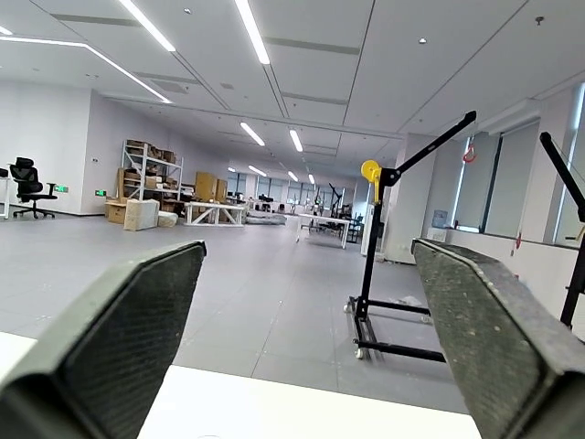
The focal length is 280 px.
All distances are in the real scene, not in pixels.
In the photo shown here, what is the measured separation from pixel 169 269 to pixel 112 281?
0.016 meters

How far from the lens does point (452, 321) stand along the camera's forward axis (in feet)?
0.252

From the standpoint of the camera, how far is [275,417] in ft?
1.107

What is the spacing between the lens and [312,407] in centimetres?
36.3

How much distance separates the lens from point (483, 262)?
0.232ft

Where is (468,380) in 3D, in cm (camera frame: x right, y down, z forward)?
(4.1, 3.8, 7.0)

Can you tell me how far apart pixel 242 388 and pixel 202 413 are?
0.064m

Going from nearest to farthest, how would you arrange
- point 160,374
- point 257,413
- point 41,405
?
1. point 41,405
2. point 160,374
3. point 257,413

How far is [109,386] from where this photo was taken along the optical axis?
2.17 inches

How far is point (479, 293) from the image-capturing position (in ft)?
0.218

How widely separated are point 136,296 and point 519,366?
0.269 feet

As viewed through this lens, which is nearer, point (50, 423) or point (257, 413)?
point (50, 423)

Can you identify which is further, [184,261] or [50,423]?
[184,261]

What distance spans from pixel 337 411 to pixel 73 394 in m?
0.385

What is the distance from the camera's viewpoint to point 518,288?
0.063 meters

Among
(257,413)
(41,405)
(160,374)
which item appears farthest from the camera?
(257,413)

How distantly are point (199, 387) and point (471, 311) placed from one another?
0.402 m

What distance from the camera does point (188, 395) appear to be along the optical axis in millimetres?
356

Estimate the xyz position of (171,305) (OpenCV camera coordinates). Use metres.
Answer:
(-0.037, 0.020, 0.078)

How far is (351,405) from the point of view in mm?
377

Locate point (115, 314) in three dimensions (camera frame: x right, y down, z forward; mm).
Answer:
(-39, 17, 58)

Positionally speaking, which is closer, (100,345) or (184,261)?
(100,345)

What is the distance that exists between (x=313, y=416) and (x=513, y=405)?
13.90 inches
